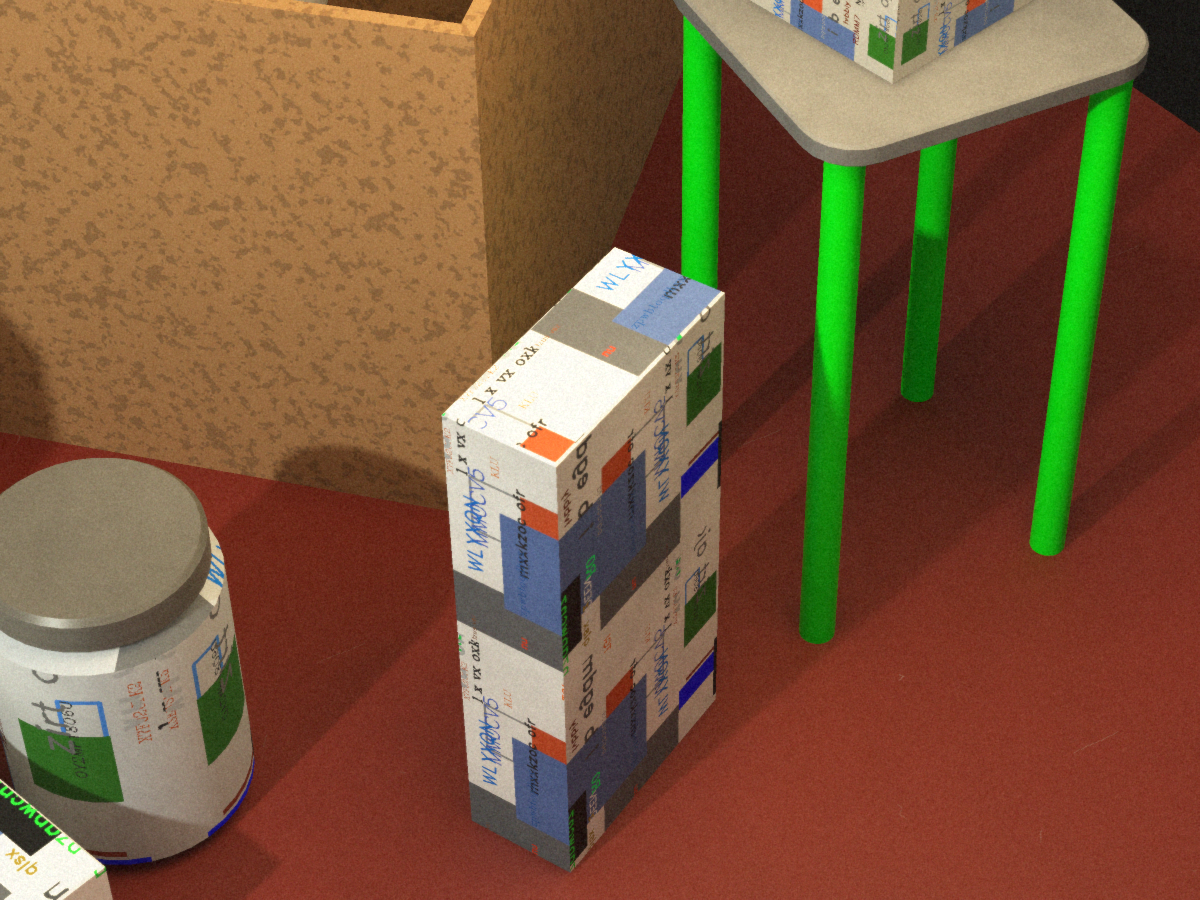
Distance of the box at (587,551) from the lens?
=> The depth of the box at (587,551) is 817 mm.
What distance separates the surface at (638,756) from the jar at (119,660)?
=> distance from the surface at (638,756) to the jar at (119,660) is roughly 183 mm
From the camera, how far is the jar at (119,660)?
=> Along the camera's viewing axis, the jar at (119,660) is 841 mm out.
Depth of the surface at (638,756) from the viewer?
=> The camera is separated from the surface at (638,756) by 918 mm.
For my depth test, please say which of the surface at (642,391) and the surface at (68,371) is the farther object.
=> Of the two, the surface at (642,391) and the surface at (68,371), the farther is the surface at (68,371).
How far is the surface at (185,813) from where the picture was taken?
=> Seen from the camera, the surface at (185,813) lies at a depth of 897 mm.
